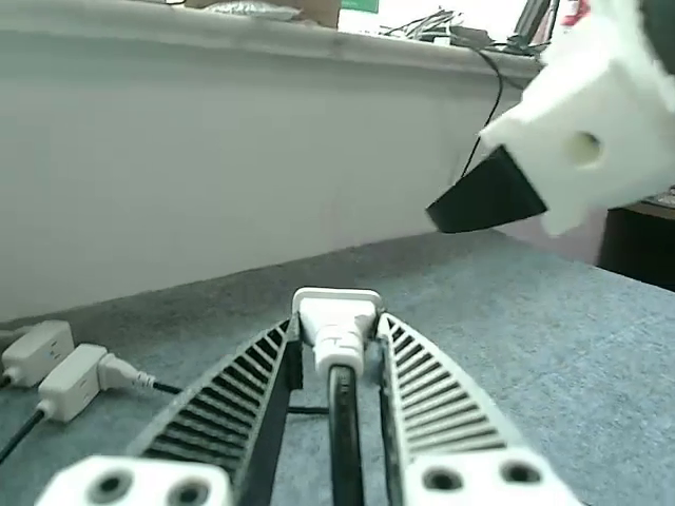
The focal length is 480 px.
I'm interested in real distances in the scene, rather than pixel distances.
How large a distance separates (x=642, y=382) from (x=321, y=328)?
352mm

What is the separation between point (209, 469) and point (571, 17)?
1126mm

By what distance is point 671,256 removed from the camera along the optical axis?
114.2 centimetres

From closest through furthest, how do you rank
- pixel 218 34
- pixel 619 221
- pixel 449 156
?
pixel 218 34 → pixel 449 156 → pixel 619 221

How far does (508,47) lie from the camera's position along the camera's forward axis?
0.752 meters

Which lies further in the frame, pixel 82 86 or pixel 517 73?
pixel 517 73

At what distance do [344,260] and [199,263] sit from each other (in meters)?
0.171

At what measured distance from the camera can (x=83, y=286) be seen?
44.0 centimetres

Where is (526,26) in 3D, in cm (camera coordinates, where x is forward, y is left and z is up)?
(116.5, -46.3, 55.2)

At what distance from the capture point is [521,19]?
1.150 metres

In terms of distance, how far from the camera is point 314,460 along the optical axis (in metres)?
0.280

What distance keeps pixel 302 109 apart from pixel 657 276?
1.068 m

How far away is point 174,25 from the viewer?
1.330ft

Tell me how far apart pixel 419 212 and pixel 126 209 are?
414mm

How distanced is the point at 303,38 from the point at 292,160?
12.7 cm

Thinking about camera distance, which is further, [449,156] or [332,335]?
[449,156]

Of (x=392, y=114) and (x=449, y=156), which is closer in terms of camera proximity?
(x=392, y=114)

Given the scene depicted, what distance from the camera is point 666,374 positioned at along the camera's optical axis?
382 mm

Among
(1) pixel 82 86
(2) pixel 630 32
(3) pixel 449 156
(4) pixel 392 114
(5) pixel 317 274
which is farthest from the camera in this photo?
(3) pixel 449 156

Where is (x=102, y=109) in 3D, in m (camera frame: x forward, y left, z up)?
(0.406, 0.199, 0.123)

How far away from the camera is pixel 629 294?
1.711ft

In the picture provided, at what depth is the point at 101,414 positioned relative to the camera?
0.306 meters

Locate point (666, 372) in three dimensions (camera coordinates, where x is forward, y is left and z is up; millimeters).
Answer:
(383, -265, -96)
